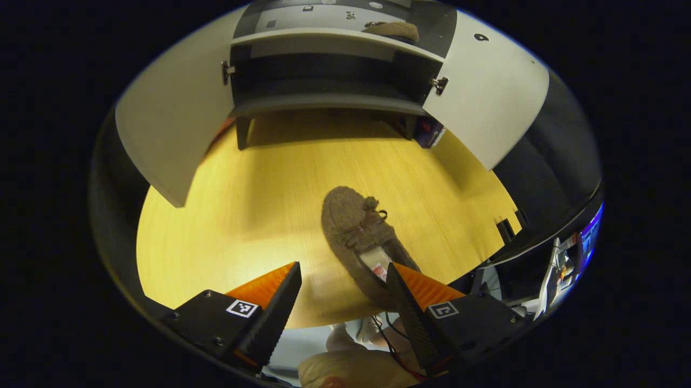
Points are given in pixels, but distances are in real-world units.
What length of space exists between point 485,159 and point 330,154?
0.330 metres

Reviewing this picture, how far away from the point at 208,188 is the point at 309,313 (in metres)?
0.325

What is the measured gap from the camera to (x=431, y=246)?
0.280 meters

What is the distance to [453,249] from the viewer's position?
0.281 meters

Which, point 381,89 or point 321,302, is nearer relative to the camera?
point 321,302

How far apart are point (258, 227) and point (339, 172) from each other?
0.197 meters

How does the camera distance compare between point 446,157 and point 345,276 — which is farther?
point 446,157

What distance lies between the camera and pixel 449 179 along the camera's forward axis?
0.401 metres

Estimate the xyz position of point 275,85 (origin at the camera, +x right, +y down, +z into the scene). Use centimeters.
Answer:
(-19.2, -34.4, 34.6)

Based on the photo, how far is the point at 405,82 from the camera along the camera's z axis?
0.419 meters

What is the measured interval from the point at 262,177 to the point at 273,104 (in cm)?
16.8

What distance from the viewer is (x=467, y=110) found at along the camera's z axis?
0.248m

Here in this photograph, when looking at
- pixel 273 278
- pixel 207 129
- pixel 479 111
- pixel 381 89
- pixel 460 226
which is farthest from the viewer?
pixel 381 89

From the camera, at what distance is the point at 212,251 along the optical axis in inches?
8.23

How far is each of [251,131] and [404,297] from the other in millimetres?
508

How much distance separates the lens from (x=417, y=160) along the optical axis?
1.373 feet

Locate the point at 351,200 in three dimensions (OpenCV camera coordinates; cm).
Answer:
(0.7, 0.6, 23.9)

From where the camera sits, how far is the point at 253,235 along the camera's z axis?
242 mm

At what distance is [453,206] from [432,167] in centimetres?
13.4

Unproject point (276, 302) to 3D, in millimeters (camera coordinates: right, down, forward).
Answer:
(-43, 74, 81)

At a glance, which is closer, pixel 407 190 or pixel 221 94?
pixel 221 94

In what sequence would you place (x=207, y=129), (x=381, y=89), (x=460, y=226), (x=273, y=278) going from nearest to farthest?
1. (x=273, y=278)
2. (x=207, y=129)
3. (x=460, y=226)
4. (x=381, y=89)

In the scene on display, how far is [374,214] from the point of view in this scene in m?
0.222
